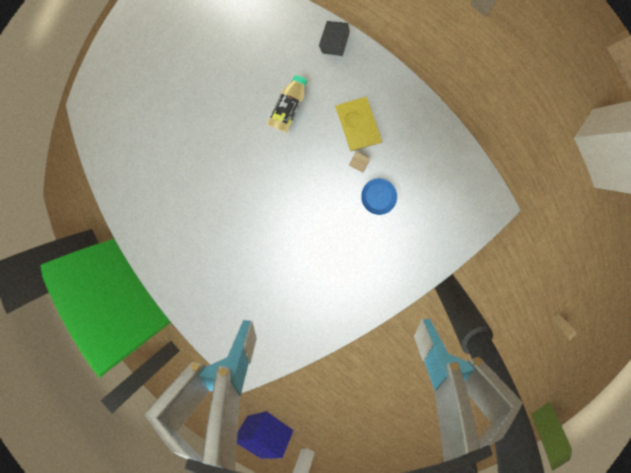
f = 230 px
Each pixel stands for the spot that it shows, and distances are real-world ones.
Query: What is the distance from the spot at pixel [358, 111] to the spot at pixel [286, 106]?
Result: 13.6 centimetres
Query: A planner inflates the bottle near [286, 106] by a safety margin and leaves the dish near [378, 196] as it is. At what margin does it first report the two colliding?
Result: 18.3 centimetres
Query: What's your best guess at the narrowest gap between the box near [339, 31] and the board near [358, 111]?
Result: 11.0 centimetres
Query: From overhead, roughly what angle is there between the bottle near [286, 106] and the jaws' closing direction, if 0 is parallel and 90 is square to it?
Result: 65°
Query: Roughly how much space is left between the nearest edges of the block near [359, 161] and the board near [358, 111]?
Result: 0.6 centimetres
